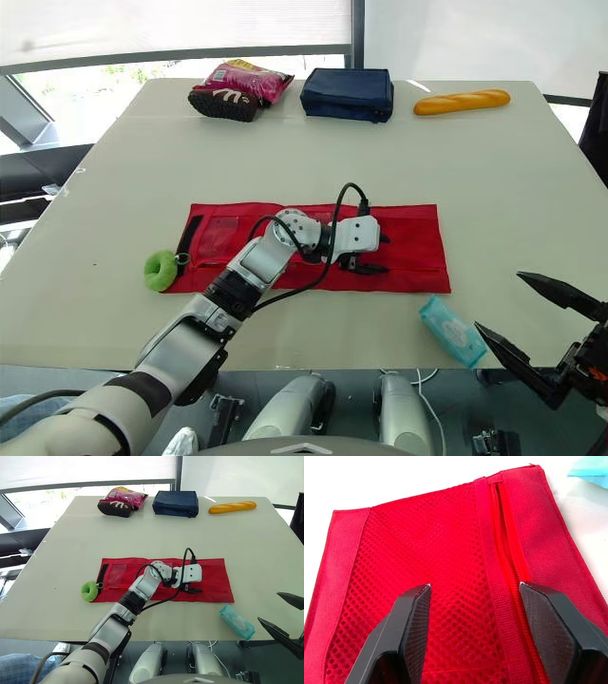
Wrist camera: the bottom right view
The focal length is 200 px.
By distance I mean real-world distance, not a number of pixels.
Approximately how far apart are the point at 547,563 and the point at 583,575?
0.020 metres

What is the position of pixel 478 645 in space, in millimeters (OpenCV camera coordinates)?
(12, 39, 102)

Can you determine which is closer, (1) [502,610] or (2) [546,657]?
(2) [546,657]

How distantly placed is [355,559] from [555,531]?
5.82 inches

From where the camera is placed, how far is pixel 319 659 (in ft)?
0.403

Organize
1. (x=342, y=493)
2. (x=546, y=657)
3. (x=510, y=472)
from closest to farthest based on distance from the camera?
(x=546, y=657), (x=510, y=472), (x=342, y=493)

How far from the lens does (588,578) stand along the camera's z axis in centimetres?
10.5

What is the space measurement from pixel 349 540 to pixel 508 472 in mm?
141

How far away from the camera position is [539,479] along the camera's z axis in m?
0.144

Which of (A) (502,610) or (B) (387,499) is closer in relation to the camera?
(A) (502,610)

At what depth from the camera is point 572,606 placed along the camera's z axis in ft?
0.223

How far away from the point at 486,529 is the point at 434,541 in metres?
0.039

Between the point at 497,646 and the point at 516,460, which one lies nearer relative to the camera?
the point at 497,646

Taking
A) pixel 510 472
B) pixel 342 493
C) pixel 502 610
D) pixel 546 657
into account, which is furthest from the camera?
pixel 342 493

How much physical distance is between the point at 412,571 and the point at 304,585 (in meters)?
0.086

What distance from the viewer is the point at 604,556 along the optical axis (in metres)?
0.109

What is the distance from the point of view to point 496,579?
116 mm

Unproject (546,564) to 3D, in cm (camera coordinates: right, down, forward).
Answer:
(5.2, -0.3, 11.4)

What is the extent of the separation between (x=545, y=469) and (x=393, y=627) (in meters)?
0.152

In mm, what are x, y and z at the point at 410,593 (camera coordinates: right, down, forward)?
(-20, 10, 87)

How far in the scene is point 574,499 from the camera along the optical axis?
0.429 ft

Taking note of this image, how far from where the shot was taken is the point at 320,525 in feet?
0.616

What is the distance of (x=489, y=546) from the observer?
0.419 ft
